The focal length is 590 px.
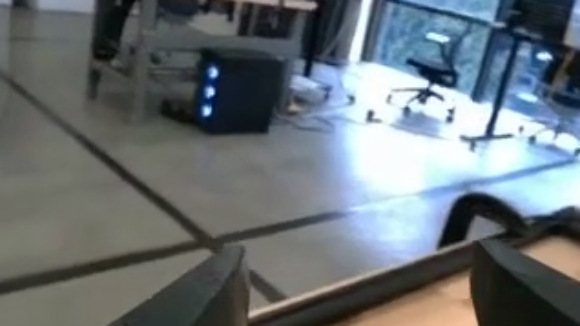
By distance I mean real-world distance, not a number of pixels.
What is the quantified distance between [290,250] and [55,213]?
930 mm

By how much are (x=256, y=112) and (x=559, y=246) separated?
9.612ft

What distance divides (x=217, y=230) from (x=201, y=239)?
10.1 cm

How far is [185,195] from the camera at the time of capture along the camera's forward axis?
2684mm

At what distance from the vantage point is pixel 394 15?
563.7 cm

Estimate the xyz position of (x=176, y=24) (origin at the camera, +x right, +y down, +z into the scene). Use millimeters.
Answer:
(-703, -855, 3662)

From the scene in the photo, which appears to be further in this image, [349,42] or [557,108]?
[349,42]

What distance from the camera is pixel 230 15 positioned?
378.5cm

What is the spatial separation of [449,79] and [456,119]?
0.354m

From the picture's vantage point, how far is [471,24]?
203.00 inches

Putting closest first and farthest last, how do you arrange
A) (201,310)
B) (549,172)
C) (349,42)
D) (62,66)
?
(201,310)
(549,172)
(62,66)
(349,42)

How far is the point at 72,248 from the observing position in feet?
6.865

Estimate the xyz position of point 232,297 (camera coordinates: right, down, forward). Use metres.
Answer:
(-0.009, 0.020, 0.089)

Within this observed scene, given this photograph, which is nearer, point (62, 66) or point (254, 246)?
point (254, 246)

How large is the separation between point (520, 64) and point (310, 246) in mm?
3259

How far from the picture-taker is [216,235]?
2.366m

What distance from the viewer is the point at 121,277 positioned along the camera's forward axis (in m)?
1.981

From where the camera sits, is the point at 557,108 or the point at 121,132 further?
the point at 557,108

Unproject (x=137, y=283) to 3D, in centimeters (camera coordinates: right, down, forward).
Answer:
(-50.4, 39.9, 196.3)

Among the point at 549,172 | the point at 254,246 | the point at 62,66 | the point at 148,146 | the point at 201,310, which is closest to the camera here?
the point at 201,310

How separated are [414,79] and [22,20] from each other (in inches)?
143.28

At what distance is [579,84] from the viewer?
4.403 metres

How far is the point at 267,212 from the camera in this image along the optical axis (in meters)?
2.658
